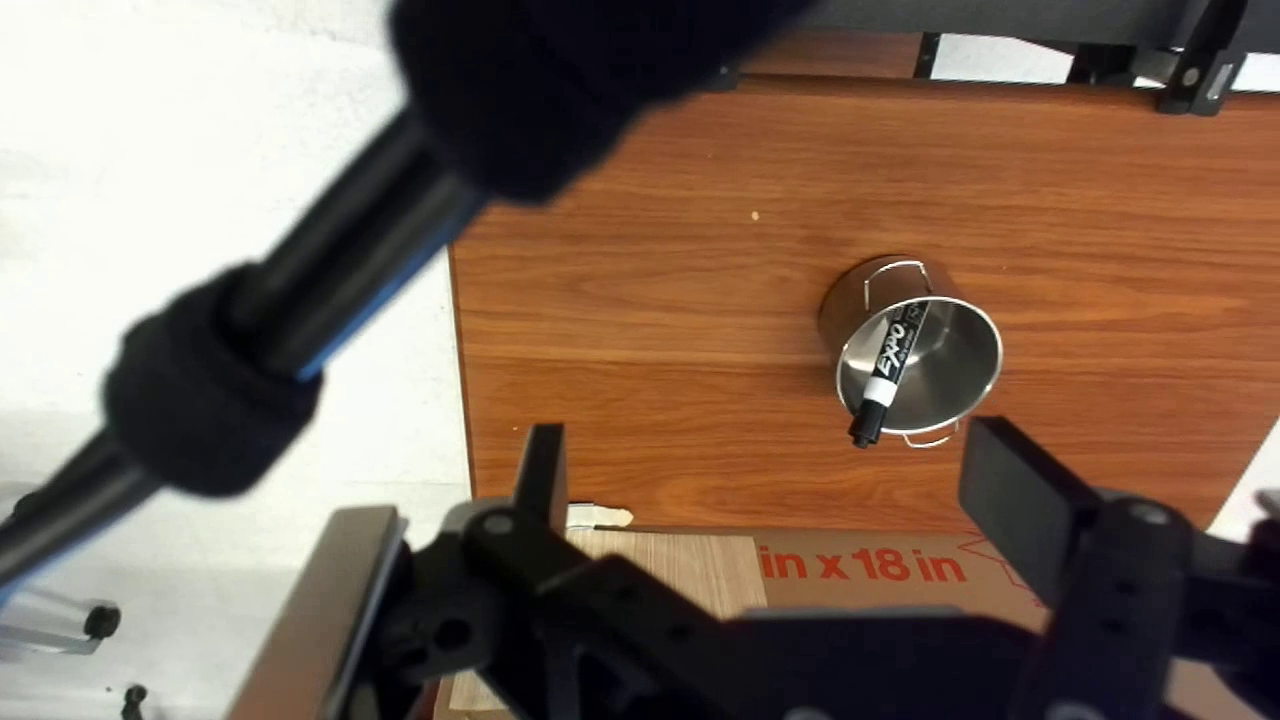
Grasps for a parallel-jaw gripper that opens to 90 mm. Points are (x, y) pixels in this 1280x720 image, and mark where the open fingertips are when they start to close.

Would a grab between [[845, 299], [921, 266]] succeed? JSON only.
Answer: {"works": false, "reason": "too_narrow"}

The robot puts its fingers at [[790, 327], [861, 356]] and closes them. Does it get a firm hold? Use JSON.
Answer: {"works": true}

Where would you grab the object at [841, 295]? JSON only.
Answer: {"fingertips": [[855, 256], [880, 323]]}

